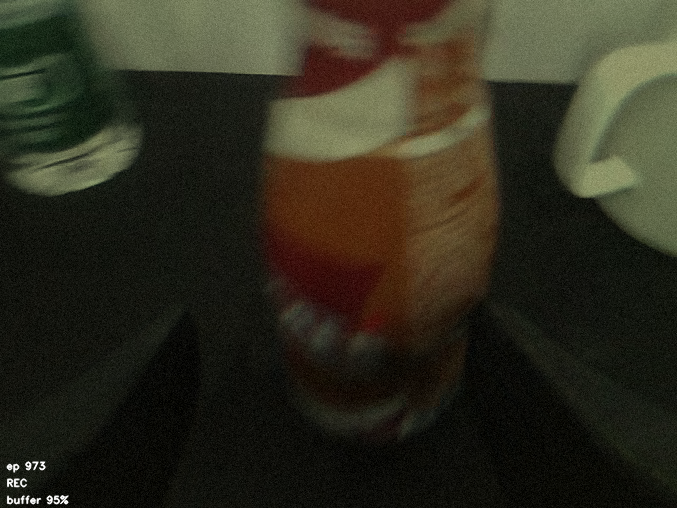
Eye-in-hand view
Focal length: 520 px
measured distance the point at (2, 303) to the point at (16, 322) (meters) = 0.011
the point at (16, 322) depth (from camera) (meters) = 0.174
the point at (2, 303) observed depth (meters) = 0.180
